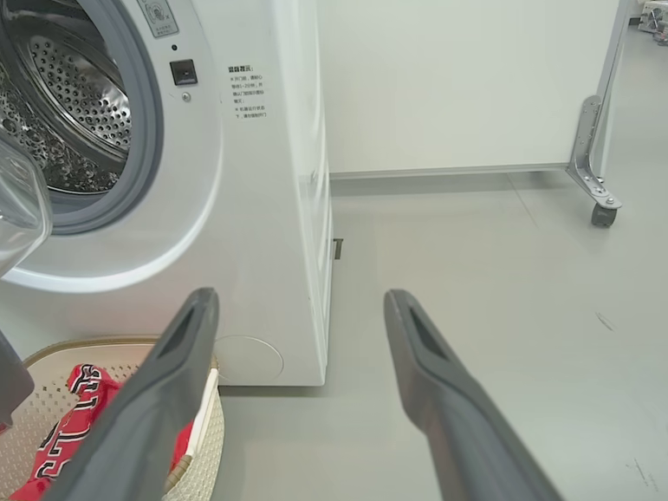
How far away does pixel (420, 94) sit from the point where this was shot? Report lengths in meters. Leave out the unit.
0.939
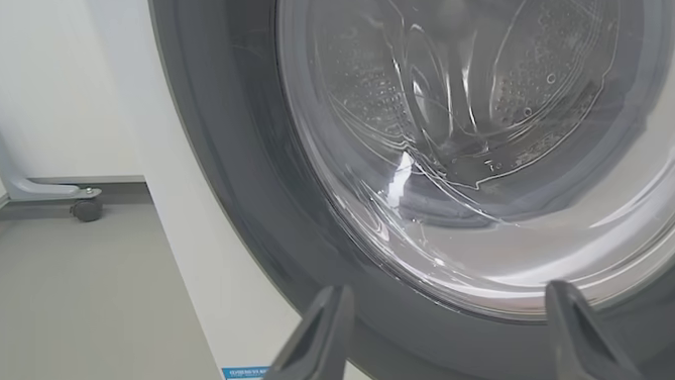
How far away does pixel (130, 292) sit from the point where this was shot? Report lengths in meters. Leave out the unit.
0.824
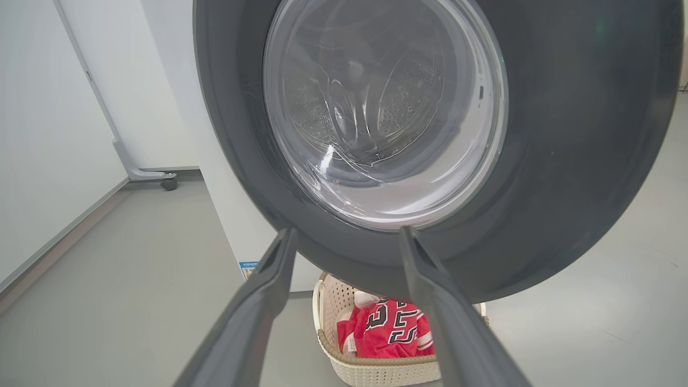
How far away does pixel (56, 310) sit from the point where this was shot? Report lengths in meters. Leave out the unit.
0.522
